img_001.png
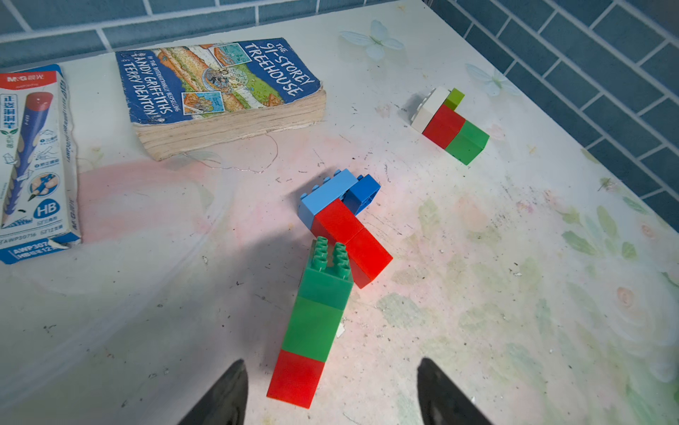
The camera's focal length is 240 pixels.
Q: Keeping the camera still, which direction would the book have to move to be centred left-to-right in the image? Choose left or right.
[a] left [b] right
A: b
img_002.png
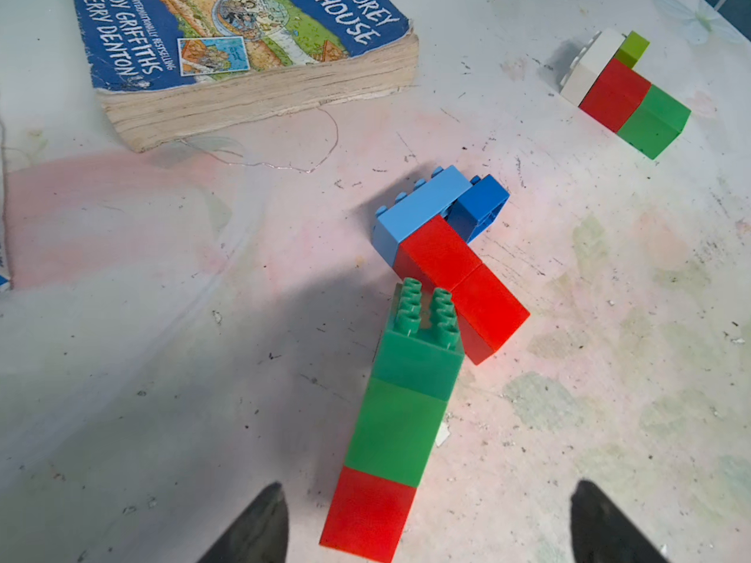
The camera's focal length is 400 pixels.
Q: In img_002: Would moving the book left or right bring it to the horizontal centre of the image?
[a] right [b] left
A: a
